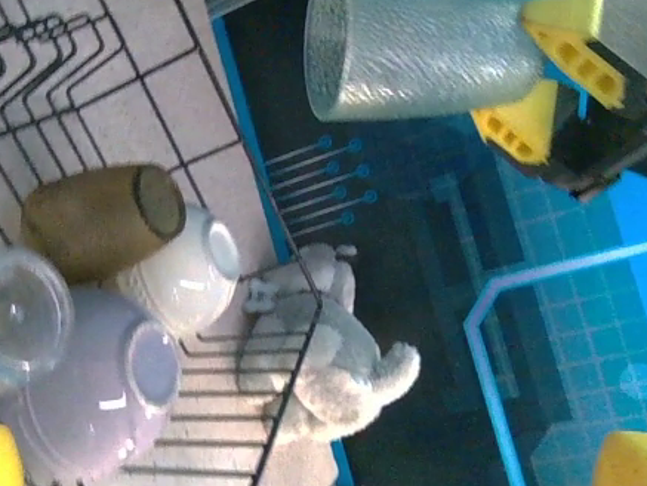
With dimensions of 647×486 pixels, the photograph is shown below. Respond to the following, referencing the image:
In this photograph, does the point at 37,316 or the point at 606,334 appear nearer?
the point at 37,316

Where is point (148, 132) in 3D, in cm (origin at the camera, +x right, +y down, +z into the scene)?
(-16.9, -10.7, 55.1)

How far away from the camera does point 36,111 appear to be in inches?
15.35

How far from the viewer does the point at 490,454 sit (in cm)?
74.9

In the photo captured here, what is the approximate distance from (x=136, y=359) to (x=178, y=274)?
105 mm

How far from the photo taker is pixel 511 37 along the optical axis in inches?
11.58

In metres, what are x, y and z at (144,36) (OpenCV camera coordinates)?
(-0.189, -0.218, 0.599)

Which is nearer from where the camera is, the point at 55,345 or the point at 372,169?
the point at 55,345

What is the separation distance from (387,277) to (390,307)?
0.040 metres

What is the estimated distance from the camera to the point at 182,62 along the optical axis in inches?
26.07

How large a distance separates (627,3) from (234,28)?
64.7 cm

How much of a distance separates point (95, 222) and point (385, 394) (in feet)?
1.123

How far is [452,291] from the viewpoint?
756 mm

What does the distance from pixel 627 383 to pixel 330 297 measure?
0.371 meters

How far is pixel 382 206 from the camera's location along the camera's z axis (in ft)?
2.563

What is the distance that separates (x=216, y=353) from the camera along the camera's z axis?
55.2 cm

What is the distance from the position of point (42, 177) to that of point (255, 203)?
381mm

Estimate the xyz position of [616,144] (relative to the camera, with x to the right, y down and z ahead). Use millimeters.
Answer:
(156, -53, 314)

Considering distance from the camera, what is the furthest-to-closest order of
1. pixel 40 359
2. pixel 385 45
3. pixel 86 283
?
pixel 86 283
pixel 385 45
pixel 40 359

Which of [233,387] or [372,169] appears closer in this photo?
[233,387]

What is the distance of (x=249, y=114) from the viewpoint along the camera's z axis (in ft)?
2.745

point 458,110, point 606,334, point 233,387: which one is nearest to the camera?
point 458,110

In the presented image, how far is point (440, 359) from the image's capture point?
76.4cm
